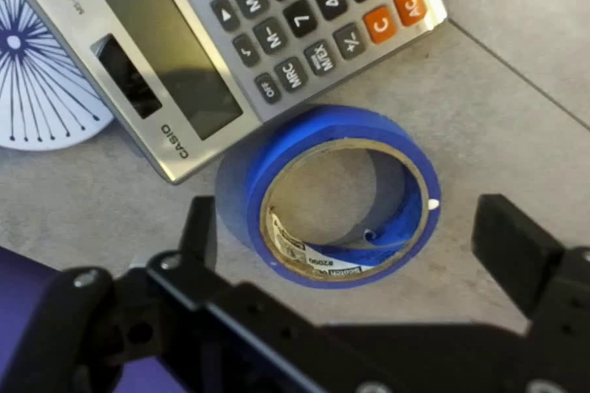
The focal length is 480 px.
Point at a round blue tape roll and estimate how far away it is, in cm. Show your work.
Position in the image: (337, 128)
Opposite edges: (265, 260), (411, 139)
Span in pixels = √((411 - 265)² + (260 - 139)²) = 190 px
Real span ≈ 9.0 cm
Distance = focal length · real span / span in pixels = 480 · 9.0 / 190 = 22.7 cm
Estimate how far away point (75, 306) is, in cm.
9.9
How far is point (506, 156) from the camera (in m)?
0.246
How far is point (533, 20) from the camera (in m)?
0.214
